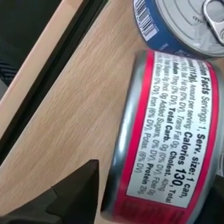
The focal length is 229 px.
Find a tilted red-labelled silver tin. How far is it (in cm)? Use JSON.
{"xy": [166, 144], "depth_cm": 7.1}
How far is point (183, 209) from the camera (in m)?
0.08
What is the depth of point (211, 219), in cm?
7.5
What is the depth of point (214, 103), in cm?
7.4
